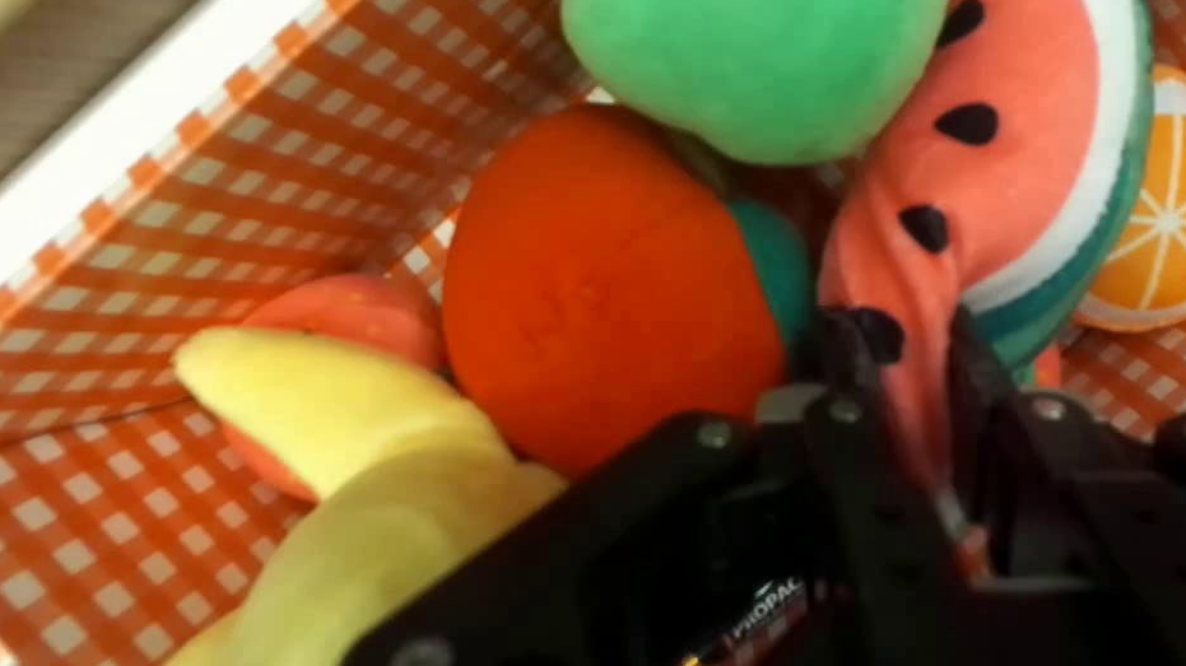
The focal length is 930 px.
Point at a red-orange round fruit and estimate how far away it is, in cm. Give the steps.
Position in the image: (603, 299)
Edge pixels: (514, 449), (700, 177)
Apparent span = sqrt((700 - 514)^2 + (449 - 177)^2) = 330 px
True span ≈ 6.3 cm
Distance = focal length * true span / apparent span = 930 * 6.3 / 330 = 17.8 cm
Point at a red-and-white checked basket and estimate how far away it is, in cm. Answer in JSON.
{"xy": [316, 83], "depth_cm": 15.6}
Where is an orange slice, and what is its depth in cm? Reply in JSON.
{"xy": [1176, 218], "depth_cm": 20.1}
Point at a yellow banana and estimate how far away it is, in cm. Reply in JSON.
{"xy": [367, 516], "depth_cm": 14.0}
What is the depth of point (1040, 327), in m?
0.166
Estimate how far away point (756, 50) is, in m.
0.145
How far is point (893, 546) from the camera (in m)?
0.093
